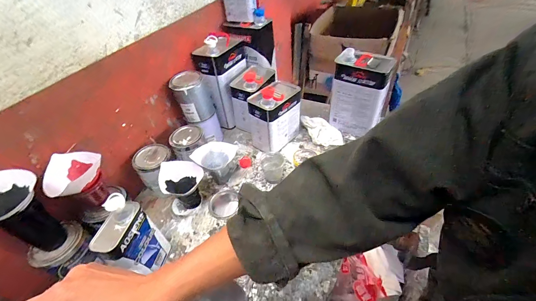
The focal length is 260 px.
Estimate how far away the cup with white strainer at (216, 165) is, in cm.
81.2
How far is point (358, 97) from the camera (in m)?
0.830
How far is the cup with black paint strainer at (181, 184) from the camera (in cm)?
75.0
